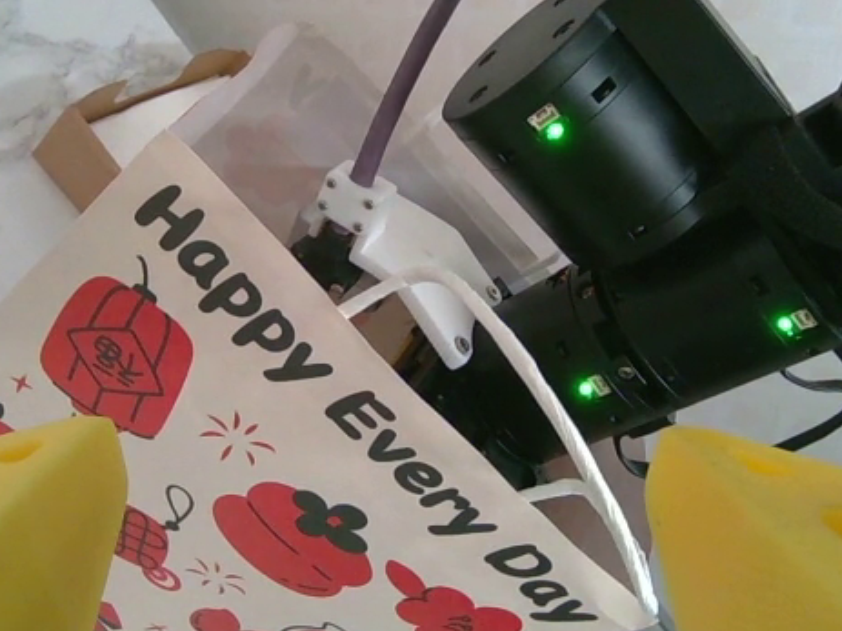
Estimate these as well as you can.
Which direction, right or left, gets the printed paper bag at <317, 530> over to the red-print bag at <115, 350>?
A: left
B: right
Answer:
A: left
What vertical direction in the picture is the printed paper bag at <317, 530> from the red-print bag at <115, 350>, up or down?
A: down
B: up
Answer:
A: down
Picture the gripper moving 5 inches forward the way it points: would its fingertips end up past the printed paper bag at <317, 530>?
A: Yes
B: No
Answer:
A: Yes
